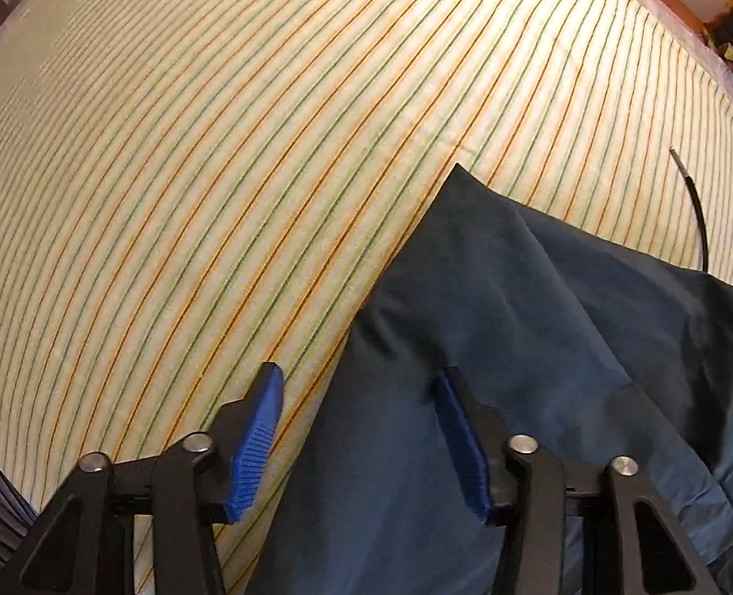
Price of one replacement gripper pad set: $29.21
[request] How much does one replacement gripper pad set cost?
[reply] $29.21
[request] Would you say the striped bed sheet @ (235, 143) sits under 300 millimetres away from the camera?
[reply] Yes
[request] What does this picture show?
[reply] A two-fingered gripper with blue pads is positioned at the edge of a dark blue cloth lying on a striped fabric surface.
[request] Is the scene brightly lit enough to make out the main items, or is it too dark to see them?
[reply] Lit well enough to see
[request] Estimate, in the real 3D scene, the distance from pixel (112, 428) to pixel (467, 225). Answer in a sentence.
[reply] The distance from pixel (112, 428) to pixel (467, 225) is 165 millimetres.
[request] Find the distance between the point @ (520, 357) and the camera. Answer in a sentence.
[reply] Relative to the camera, the point @ (520, 357) sits at a depth of 121 millimetres.
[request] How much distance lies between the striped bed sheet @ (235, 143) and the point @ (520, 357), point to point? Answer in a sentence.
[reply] The distance from the striped bed sheet @ (235, 143) to the point @ (520, 357) is 135 millimetres.
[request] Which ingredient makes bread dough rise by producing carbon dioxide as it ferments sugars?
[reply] Yeast
